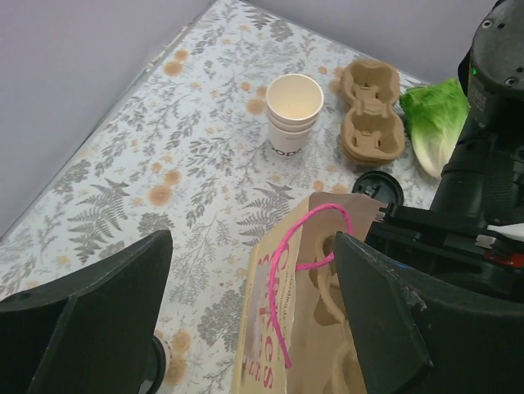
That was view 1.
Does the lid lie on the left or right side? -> right
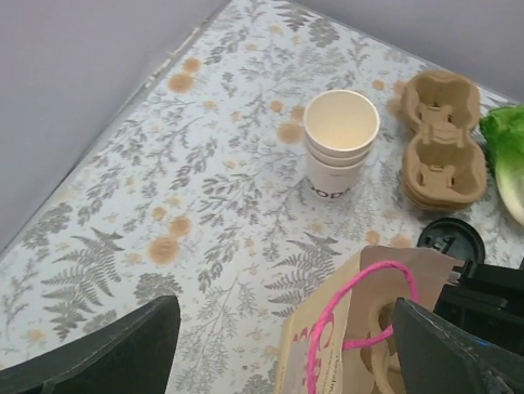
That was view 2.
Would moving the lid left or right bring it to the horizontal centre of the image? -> left
